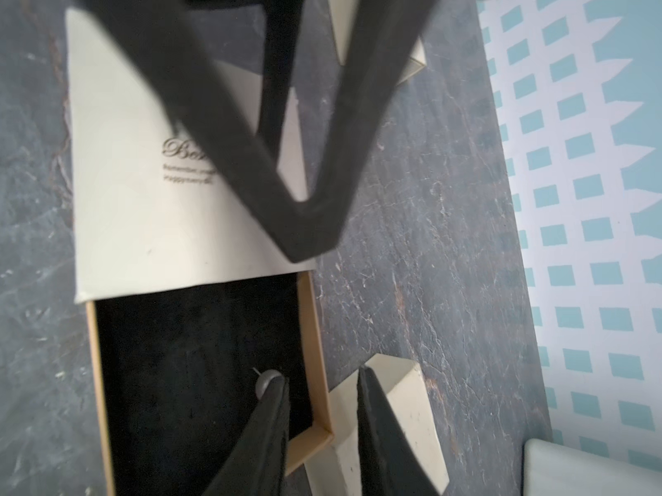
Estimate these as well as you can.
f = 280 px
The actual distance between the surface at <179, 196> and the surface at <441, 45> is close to 16.3 inches.
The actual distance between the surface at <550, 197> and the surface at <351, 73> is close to 21.3 inches.
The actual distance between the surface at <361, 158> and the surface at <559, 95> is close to 22.2 inches.
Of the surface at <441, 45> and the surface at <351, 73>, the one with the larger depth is the surface at <441, 45>.
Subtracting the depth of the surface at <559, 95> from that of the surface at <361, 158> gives -15.3 inches.
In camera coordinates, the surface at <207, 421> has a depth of 4.5 inches.
